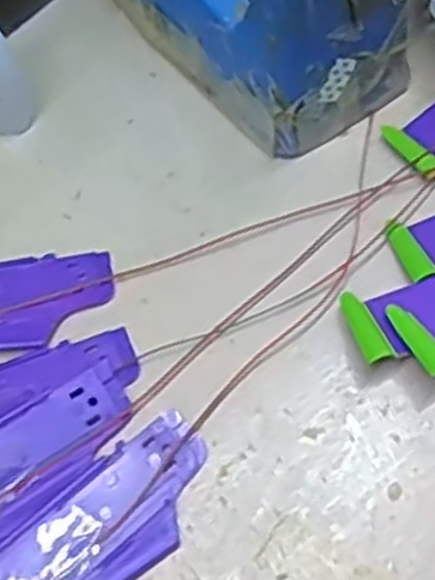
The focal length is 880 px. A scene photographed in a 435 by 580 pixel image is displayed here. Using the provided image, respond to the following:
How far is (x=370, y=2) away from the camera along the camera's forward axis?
323 mm

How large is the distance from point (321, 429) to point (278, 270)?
0.064m

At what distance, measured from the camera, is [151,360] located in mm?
326

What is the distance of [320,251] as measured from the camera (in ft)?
1.122

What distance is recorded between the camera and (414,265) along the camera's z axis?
13.30 inches

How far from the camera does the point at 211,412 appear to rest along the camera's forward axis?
317 millimetres

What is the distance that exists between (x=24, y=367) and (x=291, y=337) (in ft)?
0.321

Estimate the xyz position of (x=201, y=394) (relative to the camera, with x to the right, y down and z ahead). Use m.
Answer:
(-0.005, 0.037, 0.320)

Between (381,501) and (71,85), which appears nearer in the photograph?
(381,501)

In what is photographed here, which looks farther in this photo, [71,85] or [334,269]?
[71,85]

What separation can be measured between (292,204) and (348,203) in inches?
0.88

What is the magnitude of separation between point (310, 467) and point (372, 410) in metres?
0.031

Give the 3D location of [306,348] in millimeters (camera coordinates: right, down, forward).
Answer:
(33, 21, 328)

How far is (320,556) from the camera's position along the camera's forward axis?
29.7cm

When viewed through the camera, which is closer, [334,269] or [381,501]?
[381,501]

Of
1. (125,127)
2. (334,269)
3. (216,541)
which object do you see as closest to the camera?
(216,541)

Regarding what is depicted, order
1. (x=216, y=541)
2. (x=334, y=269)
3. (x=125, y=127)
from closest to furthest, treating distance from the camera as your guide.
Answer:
(x=216, y=541) → (x=334, y=269) → (x=125, y=127)

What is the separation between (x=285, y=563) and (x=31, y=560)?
0.270ft

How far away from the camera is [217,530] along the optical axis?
30.2 cm

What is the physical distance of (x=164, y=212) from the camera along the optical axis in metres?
0.359

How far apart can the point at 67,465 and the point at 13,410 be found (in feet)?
0.091

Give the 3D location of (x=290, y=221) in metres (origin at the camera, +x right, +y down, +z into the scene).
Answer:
(0.029, -0.028, 0.351)

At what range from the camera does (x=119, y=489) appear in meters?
0.303
